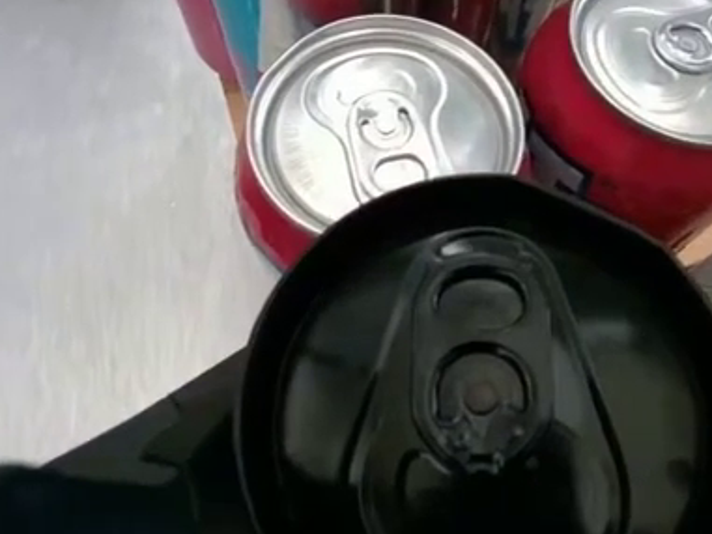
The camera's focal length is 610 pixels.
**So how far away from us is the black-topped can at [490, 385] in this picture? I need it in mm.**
approximately 71 millimetres

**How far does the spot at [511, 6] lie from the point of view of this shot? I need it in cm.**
approximately 16.3 centimetres

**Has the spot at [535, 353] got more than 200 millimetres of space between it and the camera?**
no

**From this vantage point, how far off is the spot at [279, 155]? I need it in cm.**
approximately 11.7 centimetres

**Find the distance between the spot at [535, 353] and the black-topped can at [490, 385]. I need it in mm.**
approximately 7 millimetres

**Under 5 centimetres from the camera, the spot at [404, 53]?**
no

